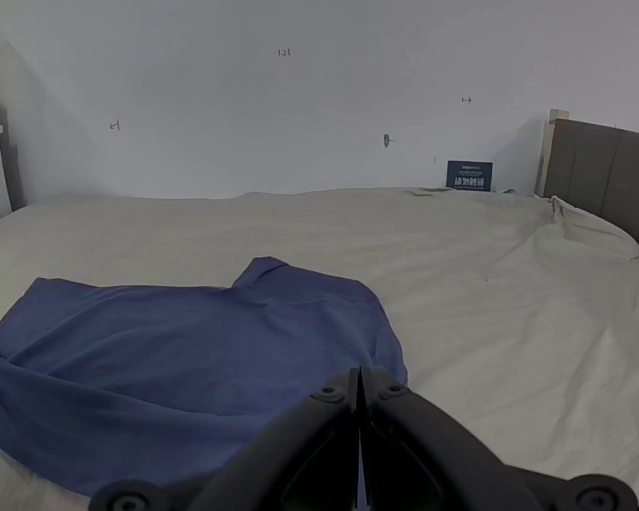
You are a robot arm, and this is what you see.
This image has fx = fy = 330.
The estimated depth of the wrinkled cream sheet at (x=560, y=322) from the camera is 39.9cm.
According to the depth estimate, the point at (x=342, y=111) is 98.5cm from the camera.
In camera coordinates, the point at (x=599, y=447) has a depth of 22.2cm.
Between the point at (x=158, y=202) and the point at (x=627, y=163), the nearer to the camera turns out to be the point at (x=627, y=163).
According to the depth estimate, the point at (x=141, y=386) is 33.7cm from the camera.
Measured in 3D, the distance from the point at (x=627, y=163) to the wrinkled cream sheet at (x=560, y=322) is 54.6cm.
